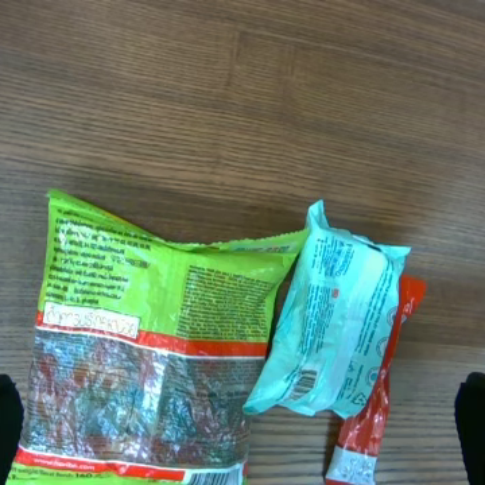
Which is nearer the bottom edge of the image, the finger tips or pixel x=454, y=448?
Pixel x=454, y=448
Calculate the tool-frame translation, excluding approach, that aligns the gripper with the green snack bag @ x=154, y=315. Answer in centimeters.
Left 4.5 centimeters, down 6.3 centimeters
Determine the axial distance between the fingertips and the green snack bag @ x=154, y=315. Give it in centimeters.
~11.9 centimeters
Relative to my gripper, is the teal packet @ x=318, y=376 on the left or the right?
Right
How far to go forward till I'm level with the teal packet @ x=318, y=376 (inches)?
~4.7 inches
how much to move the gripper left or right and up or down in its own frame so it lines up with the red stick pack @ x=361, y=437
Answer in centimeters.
Right 7.8 centimeters, down 16.5 centimeters
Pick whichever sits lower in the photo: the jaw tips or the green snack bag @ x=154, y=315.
The jaw tips
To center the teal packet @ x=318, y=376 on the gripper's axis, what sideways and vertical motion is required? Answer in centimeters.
Right 4.4 centimeters, down 10.5 centimeters
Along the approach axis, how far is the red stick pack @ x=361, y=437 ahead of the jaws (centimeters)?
~12.8 centimeters
